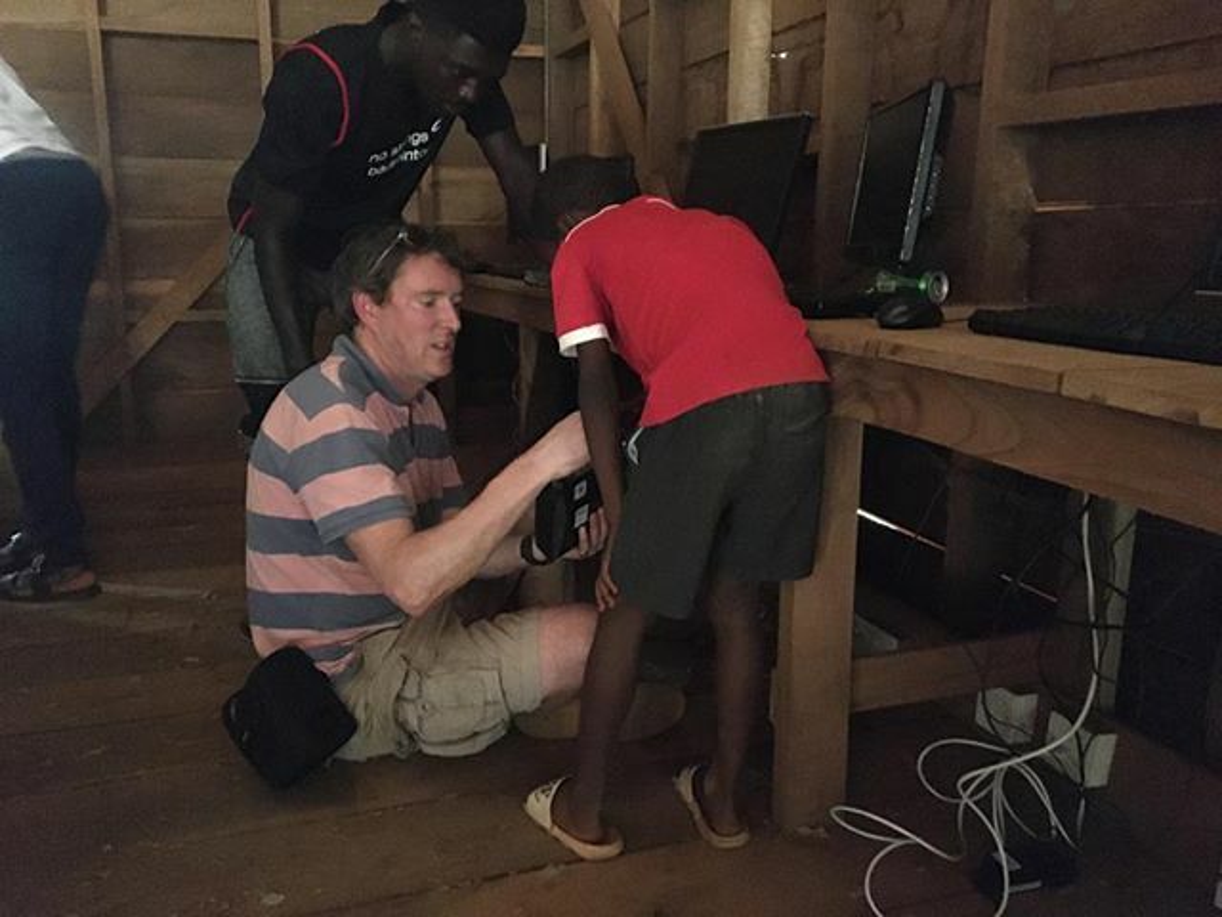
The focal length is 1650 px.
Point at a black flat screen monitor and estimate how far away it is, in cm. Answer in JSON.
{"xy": [898, 176], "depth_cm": 293.0}
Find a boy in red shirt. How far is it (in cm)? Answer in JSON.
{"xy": [680, 461], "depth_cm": 254.1}
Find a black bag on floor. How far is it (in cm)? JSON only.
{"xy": [287, 717], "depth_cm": 281.7}
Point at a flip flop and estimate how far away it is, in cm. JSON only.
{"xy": [560, 833], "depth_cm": 274.7}
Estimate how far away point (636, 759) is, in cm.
302.9
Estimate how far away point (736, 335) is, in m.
2.524
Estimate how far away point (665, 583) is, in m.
2.565
